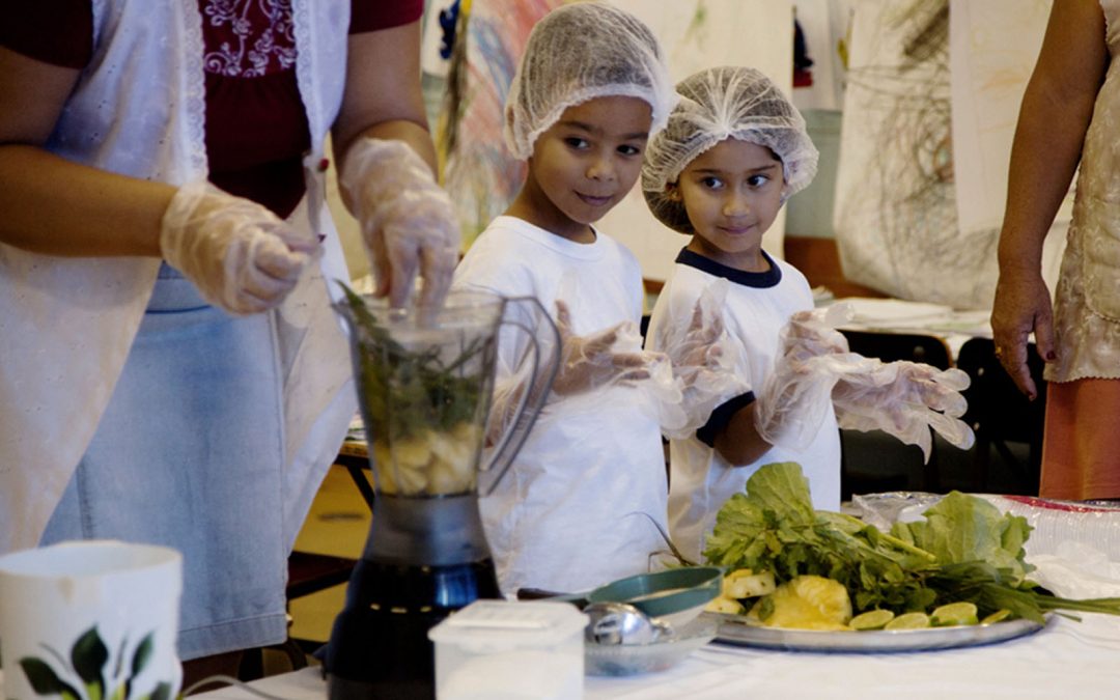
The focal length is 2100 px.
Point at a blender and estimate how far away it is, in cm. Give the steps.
Position in the image: (429, 474)
Opposite edges: (379, 696), (473, 292)
Span in the image = √((473 - 379)² + (696 - 292)²) = 415 px
Physical span ≈ 35.5 cm
Distance from the camera = focal length × physical span / span in the image = 2100 × 35.5 / 415 = 179.6 cm
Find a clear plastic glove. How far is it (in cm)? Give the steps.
Position in the image: (401, 219)
Opposite edges: (367, 138), (435, 304)
Span in the image = √((435 - 367)² + (304 - 138)²) = 179 px
Physical span ≈ 16.4 cm
Distance from the camera = focal length × physical span / span in the image = 2100 × 16.4 / 179 = 192.4 cm
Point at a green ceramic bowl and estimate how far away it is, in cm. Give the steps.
Position in the image: (666, 592)
Opposite edges: (587, 597), (718, 589)
Span in the image = √((718 - 587)² + (597 - 589)²) = 131 px
Physical span ≈ 12.6 cm
Distance from the camera = focal length × physical span / span in the image = 2100 × 12.6 / 131 = 202.0 cm
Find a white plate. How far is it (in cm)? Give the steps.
Position in the image: (867, 640)
Opposite edges: (716, 636), (1041, 626)
Span in the image = √((1041 - 716)² + (636 - 626)²) = 325 px
Physical span ≈ 32.0 cm
Distance from the camera = focal length × physical span / span in the image = 2100 × 32.0 / 325 = 206.8 cm
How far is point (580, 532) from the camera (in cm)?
261.7
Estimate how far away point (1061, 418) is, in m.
3.28
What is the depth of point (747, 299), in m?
3.04
